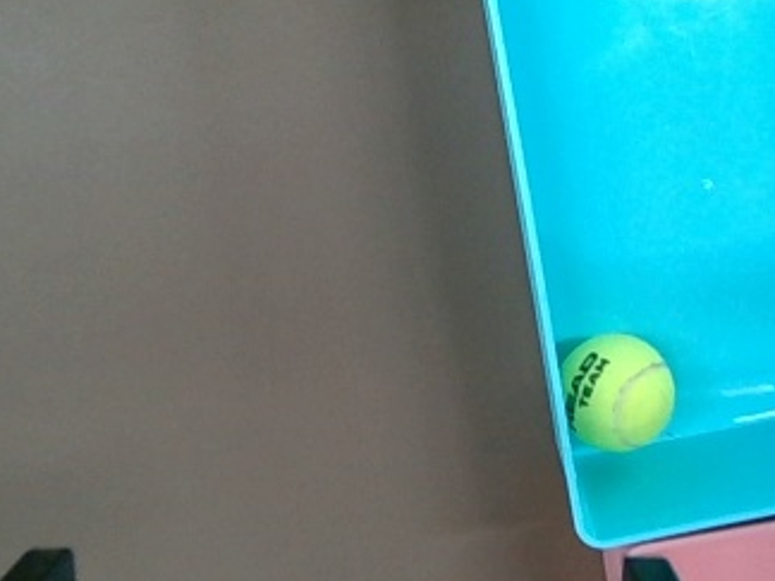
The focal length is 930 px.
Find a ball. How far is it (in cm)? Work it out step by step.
Location: (618, 390)
Endpoints: (610, 335), (631, 451)
Apparent size = √((631 - 610)² + (451 - 335)²) = 118 px
Real size ≈ 6.4 cm
Distance = focal length · real size / apparent size = 930 · 6.4 / 118 = 50.4 cm
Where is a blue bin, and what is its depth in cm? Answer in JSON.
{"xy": [771, 213], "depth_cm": 55.0}
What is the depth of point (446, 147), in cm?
54.1
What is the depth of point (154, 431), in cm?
55.7
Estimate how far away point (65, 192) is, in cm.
53.9
